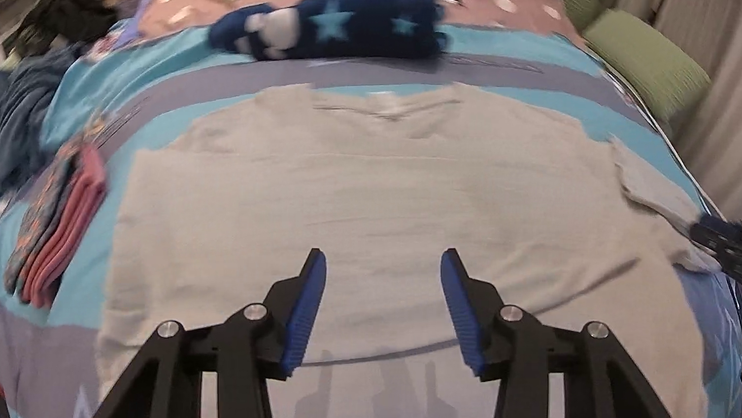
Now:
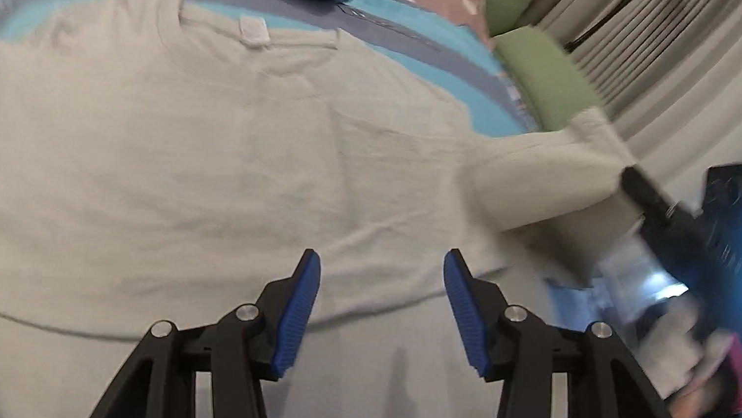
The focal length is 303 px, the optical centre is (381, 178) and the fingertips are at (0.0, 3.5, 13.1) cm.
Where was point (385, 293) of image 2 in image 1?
[541, 297]
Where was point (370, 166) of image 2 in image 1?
[513, 196]
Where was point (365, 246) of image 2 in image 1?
[522, 261]
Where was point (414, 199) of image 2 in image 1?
[555, 216]
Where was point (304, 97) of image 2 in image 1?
[445, 151]
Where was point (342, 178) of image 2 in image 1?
[492, 211]
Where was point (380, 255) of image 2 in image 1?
[535, 267]
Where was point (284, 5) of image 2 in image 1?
[399, 71]
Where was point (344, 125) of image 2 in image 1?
[483, 167]
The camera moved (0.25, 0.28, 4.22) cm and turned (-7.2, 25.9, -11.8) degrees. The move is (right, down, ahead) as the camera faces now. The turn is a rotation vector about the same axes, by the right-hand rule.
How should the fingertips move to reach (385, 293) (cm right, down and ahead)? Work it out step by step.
Match in image 1: (541, 297)
Lens distortion: too large to triangulate
Estimated depth ~ 15.3 cm
Right of the camera ~ 0.2 cm
Down from the camera ~ 6.2 cm
From the fingertips = (right, down, depth) - fingertips = (0.2, 6.2, 15.3) - (0.0, 3.5, 13.1) = (0.2, 2.7, 2.2) cm
Between the fingers? no
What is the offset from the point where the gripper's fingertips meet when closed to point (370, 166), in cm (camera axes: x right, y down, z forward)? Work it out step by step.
Match in image 1: (513, 196)
Lens distortion: small
With the camera's turn undone = (513, 196) rotated by (7.2, -25.9, 11.8) degrees = (367, 168)
Shift in x = 367 - 370 = -3 px, too small to triangulate
Estimated depth ~ 19.7 cm
Right of the camera = (x - centre x) * depth / focal length = (370 - 381) * 19.7 / 303 = -0.7 cm
Down from the camera = (y - centre y) * depth / focal length = (166 - 178) * 19.7 / 303 = -0.8 cm
From the fingertips = (right, down, depth) - fingertips = (-0.7, -0.8, 19.7) - (0.0, 3.5, 13.1) = (-0.7, -4.3, 6.6) cm
Between the fingers? no
